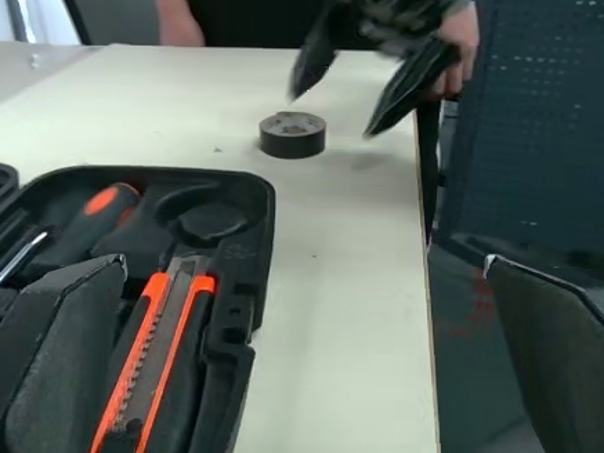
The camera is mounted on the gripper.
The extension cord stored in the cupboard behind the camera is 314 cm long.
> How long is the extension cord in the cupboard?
314 cm
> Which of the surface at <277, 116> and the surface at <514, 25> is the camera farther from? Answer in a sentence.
Ranking the surface at <277, 116> and the surface at <514, 25> by depth, the farther comes out as the surface at <514, 25>.
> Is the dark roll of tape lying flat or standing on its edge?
Lying flat
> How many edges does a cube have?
A cube has 12 edges.
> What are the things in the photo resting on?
A pale, flat tabletop
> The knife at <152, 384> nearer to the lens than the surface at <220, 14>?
Yep
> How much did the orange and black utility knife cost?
The photo can't tell me what the knife cost.
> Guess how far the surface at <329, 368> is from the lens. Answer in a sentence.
From the viewpoint of this photo, the surface at <329, 368> is 210 mm away.
